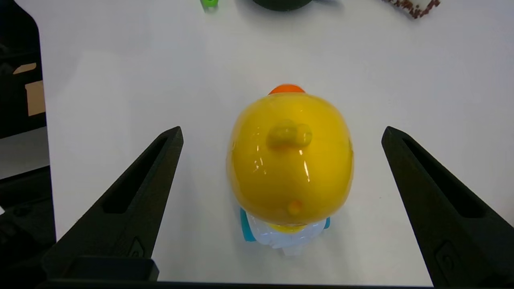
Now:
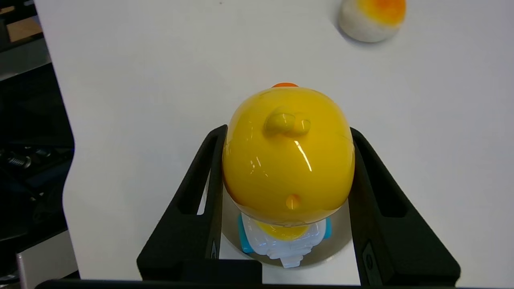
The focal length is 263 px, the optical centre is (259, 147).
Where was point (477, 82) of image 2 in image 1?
out of view
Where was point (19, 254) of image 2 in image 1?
out of view
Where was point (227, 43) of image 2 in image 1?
[326, 247]
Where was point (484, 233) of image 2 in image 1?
out of view
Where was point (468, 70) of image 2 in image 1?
out of view
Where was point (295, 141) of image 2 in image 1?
moved
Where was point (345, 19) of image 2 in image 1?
out of view
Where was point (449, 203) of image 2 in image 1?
out of view
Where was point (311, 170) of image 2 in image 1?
moved
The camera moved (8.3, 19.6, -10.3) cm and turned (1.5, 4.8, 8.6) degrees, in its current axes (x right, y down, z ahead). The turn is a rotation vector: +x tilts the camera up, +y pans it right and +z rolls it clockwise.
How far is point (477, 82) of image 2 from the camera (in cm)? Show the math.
Same point in image 1: out of view, so can't triangulate
Depth by eye ~ 30.9 cm
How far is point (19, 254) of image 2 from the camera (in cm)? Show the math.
Same point in image 1: out of view, so can't triangulate
Depth by eye ~ 31.2 cm
